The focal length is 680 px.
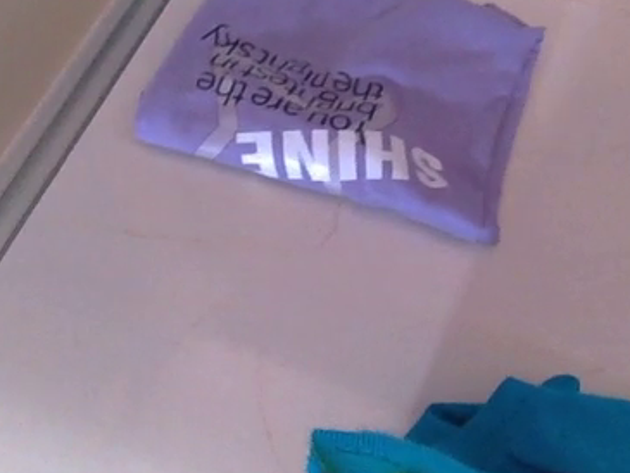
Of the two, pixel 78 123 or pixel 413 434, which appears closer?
pixel 413 434

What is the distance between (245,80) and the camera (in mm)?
447

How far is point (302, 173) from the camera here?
43.3cm

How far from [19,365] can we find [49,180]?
0.124 metres

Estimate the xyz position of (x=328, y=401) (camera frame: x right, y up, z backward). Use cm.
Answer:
(0.8, -9.5, -38.8)

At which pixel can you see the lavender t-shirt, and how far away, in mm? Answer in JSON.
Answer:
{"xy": [349, 109], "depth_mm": 438}

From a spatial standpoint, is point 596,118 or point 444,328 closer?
point 444,328

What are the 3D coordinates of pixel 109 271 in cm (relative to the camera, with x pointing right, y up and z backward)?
(-12.5, -2.2, -42.0)

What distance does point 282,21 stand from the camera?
19.02 inches

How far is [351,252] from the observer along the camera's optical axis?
43.1 centimetres

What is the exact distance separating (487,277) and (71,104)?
30.7cm

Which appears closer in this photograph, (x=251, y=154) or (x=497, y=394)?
(x=497, y=394)

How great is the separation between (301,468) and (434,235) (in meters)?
0.168

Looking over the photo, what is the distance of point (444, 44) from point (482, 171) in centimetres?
9.9

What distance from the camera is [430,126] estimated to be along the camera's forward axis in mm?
447

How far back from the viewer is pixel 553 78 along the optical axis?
501 mm

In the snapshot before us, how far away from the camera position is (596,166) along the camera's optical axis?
468 mm

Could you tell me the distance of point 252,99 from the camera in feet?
1.441
